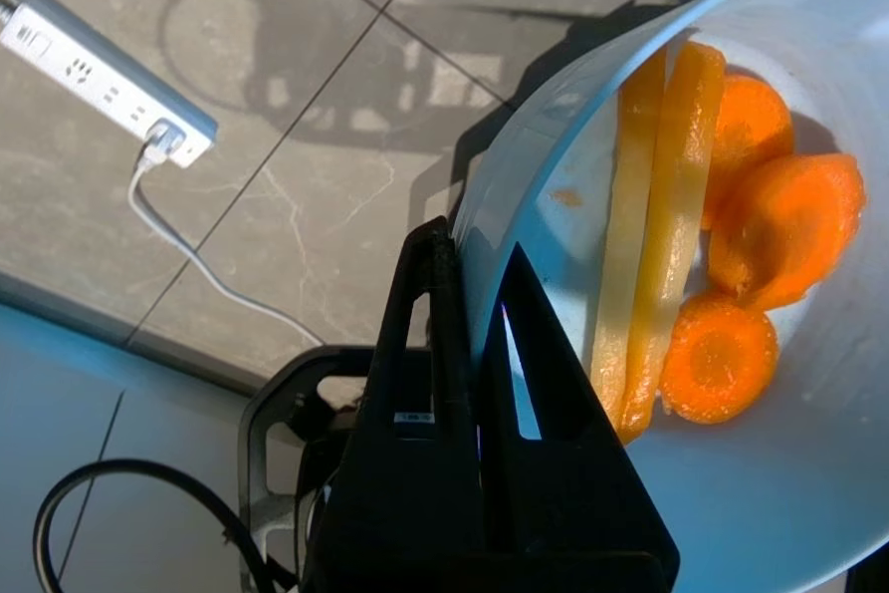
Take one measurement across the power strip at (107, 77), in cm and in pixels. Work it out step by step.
Physical size ≈ 6.2 cm
Edge pixels: (88, 103), (125, 53)
Apparent size = √((125 - 88)² + (103 - 53)²) = 62 px
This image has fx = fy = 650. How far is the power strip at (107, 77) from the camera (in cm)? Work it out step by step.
Depth = focal length × physical size / apparent size = 650 × 6.2 / 62 = 65.0 cm
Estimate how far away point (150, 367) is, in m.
0.998
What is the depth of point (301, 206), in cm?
79.2
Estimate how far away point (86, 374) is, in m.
0.906
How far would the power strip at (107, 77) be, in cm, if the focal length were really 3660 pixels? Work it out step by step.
Depth = focal length × physical size / apparent size = 3660 × 6.2 / 62 = 366.0 cm
